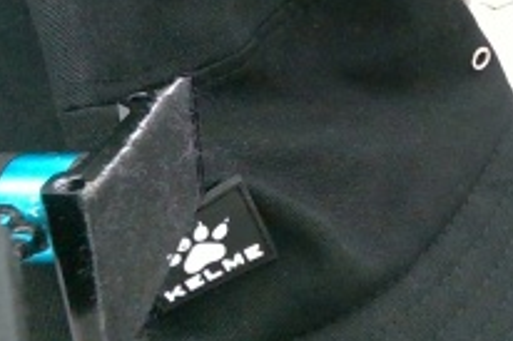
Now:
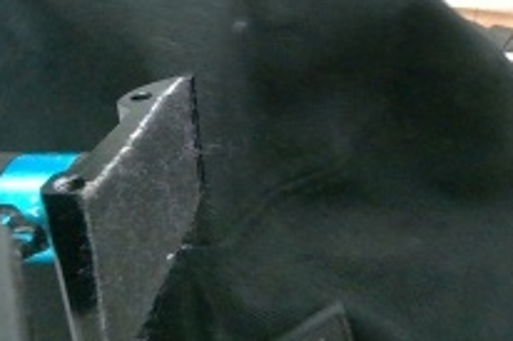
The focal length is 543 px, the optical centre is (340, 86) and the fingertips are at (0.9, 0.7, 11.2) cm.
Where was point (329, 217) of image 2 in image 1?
[238, 110]
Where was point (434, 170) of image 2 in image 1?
[347, 59]
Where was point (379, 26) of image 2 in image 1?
out of view
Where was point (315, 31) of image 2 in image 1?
out of view
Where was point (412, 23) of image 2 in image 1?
out of view
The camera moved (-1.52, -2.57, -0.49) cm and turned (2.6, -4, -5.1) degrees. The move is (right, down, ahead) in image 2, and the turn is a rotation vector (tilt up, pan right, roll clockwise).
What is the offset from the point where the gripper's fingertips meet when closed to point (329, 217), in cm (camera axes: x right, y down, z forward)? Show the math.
Same point in image 1: (238, 110)
Lens distortion: small
Corrected for the turn = (238, 110) rotated by (-2.6, 4, 5.1) degrees = (274, 127)
Parallax in y = 127 − 217 = -90 px
Pixels from centre = 127 − 86 = 41 px
Depth = (focal length × move down − pixels from centre × move ahead) / parallax = (543 × (-2.57) − 41 × (-0.49)) / (-90) = (-1395.51 − (-20.09)) / (-90) = -1375.42 / (-90) = 15.3 cm
Right of the camera = (x − centre x) × depth / focal length = (329 − 340) × 15.3 / 543 = -0.3 cm
Down from the camera = (y − centre y) × depth / focal length = (217 − 86) × 15.3 / 543 = 3.7 cm
From the fingertips = (right, down, depth) − fingertips = (-0.3, 3.7, 15.3) − (0.9, 0.7, 11.2) = (-1.2, 3.0, 4.1) cm
Would closing now pinch that exact spot? no
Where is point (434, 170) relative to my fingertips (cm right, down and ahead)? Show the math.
Same point in image 1: (347, 59)
Lens distortion: small
Corrected for the turn = (347, 59) rotated by (-2.6, 4, 5.1) degrees = (386, 86)
Parallax in y = 86 − 170 = -84 px
Pixels from centre = 86 − 86 = 0 px
Depth = (focal length × move down − pixels from centre × move ahead) / parallax = (543 × (-2.57) − 0 × (-0.49)) / (-84) = (-1395.51 − 0) / (-84) = -1395.51 / (-84) = 16.6 cm
Right of the camera = (x − centre x) × depth / focal length = (434 − 340) × 16.6 / 543 = 2.9 cm
Down from the camera = (y − centre y) × depth / focal length = (170 − 86) × 16.6 / 543 = 2.6 cm
From the fingertips = (right, down, depth) − fingertips = (2.9, 2.6, 16.6) − (0.9, 0.7, 11.2) = (2.0, 1.9, 5.4) cm
Would closing now pinch that exact spot? no
